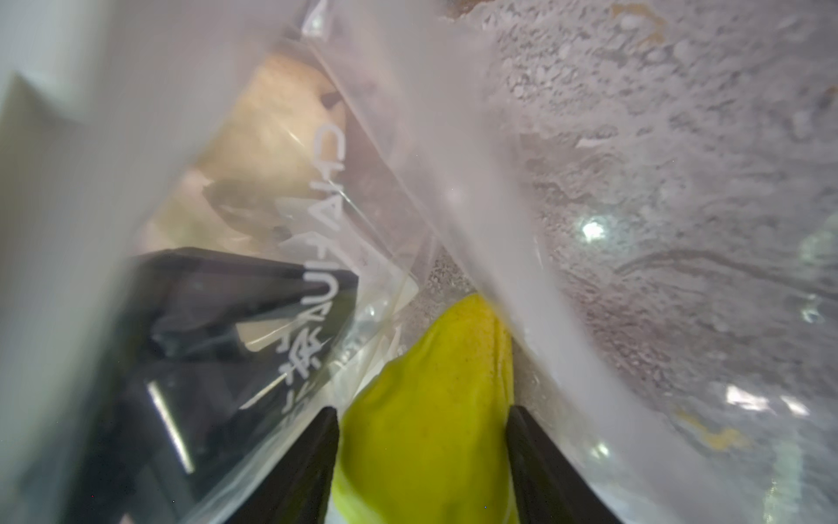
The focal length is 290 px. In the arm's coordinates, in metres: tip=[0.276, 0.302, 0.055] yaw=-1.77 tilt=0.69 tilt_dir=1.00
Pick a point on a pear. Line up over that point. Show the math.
Pear: at (431, 408)
Spot straight below the gripper: (421, 424)
Error right in the picture: about 0.004 m
Error up in the picture: about 0.007 m
Picture right, in the arm's axes = (cos(yaw), sin(yaw)) = (cos(-1.77), sin(-1.77)) = (-0.198, -0.980)
Picture up, in the arm's axes = (-sin(yaw), cos(yaw)) = (0.980, -0.198)
Move = error right * picture right + error up * picture up = 0.004 * (-0.198, -0.980) + 0.007 * (0.980, -0.198) = (0.006, -0.005) m
Goal = tip + move = (0.276, 0.302) + (0.006, -0.005) = (0.282, 0.297) m
Length of the move = sqrt(0.006^2 + (-0.005)^2) = 0.008 m
Lined up before the move (within 0.02 m)? 0.008 < 0.02, so yes
